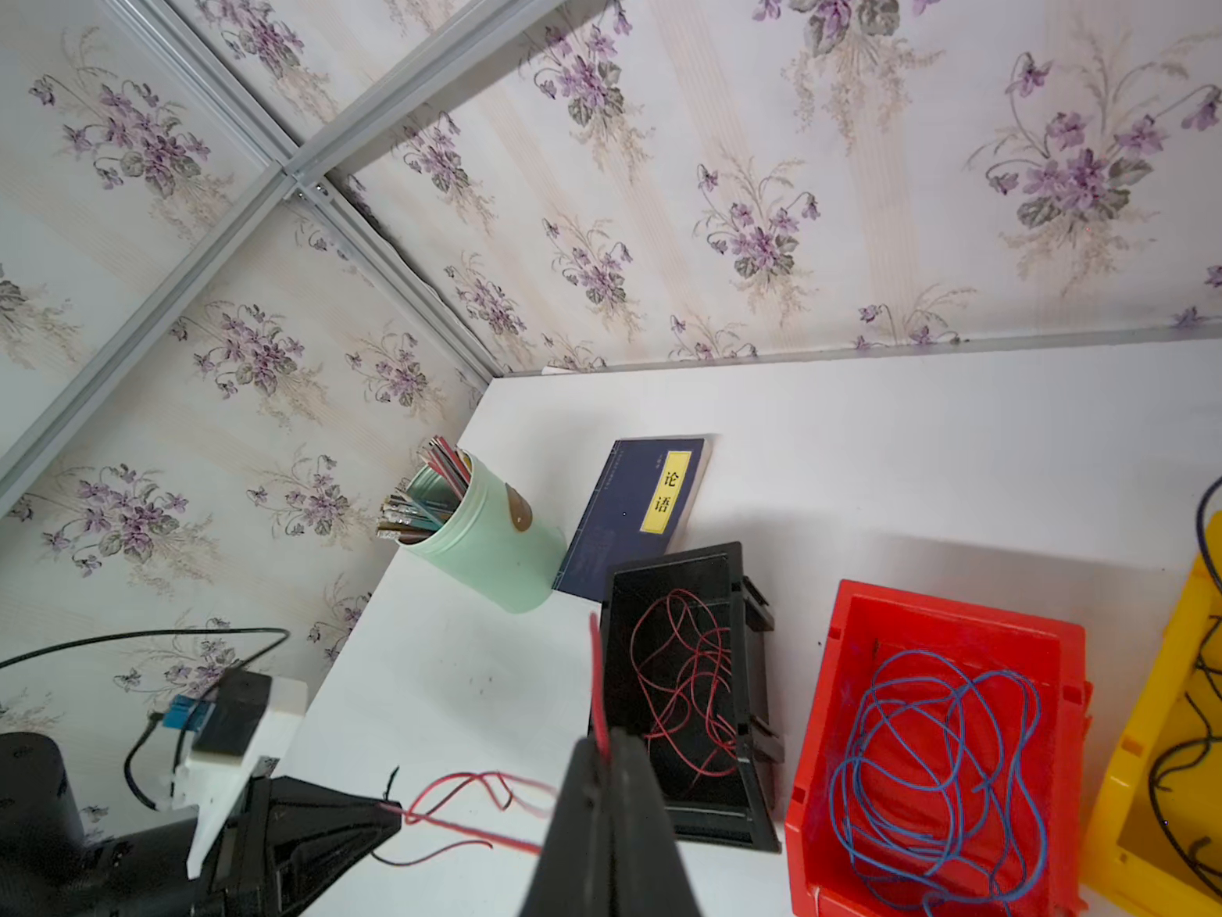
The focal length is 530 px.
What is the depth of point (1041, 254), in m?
0.41
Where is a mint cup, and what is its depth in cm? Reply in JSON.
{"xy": [497, 549], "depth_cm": 51.7}
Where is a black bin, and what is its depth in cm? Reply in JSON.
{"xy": [716, 809], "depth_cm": 34.1}
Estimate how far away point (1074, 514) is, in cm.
36.2
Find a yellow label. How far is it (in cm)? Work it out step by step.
Position in the image: (674, 467)
Edge pixels: (652, 533), (682, 450)
Apparent span = √((682 - 652)² + (533 - 450)²) = 88 px
Physical span ≈ 9.1 cm
Distance = focal length × physical span / apparent span = 530 × 9.1 / 88 = 54.8 cm
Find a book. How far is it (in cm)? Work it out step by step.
Position in the image: (637, 506)
Edge pixels: (595, 600), (669, 438)
Apparent span = √((669 - 595)² + (600 - 438)²) = 178 px
Physical span ≈ 18.4 cm
Distance = focal length × physical span / apparent span = 530 × 18.4 / 178 = 54.8 cm
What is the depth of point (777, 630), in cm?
42.8
